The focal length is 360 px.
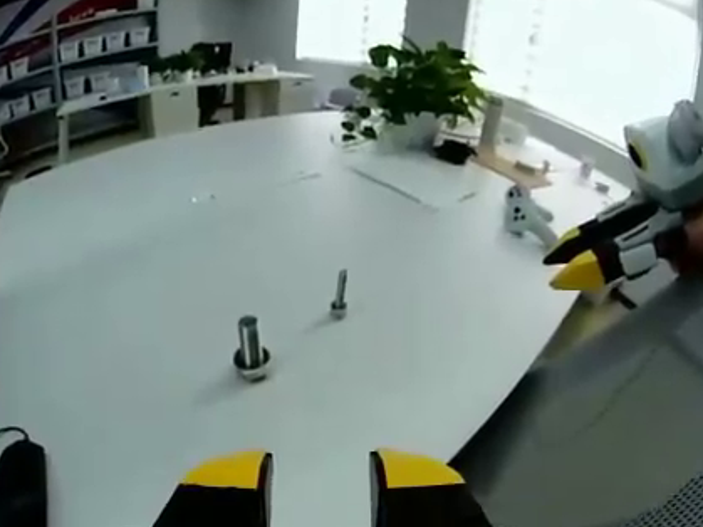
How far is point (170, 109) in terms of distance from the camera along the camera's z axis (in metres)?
2.507

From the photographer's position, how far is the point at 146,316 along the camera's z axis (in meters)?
0.366

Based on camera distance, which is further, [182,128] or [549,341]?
[182,128]

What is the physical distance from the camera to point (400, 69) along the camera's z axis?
980 mm

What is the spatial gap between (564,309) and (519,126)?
1348 millimetres

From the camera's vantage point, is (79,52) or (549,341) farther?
(79,52)

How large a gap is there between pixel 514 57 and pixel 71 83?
17.458ft

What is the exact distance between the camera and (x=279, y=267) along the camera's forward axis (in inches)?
18.63

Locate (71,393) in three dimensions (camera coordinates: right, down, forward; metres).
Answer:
(-0.282, 0.127, 0.259)

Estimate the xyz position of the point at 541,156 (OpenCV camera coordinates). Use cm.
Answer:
(86.6, -49.5, 140.5)

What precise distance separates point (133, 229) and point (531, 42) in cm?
288.9

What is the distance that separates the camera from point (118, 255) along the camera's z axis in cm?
45.6

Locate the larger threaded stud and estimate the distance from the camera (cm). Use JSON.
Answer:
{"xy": [250, 343], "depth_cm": 29.7}

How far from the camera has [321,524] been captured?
21.5 centimetres

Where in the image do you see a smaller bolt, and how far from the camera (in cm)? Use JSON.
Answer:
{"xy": [339, 292], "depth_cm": 38.5}

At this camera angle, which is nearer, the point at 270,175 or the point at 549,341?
the point at 549,341

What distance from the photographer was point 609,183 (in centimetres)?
139.8

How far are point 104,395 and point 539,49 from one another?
3.053m

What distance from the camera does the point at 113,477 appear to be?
206mm
